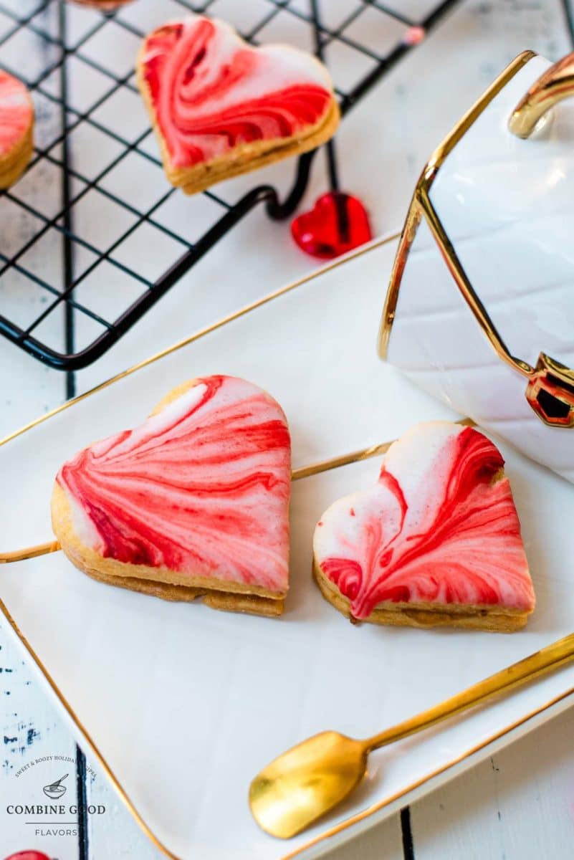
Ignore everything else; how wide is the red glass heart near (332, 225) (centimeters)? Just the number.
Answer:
2.3
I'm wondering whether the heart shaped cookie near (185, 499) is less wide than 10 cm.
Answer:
yes
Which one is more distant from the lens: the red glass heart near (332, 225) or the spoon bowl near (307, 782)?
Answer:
red glass heart
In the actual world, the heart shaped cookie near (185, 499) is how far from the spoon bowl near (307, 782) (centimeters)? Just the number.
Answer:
7.4
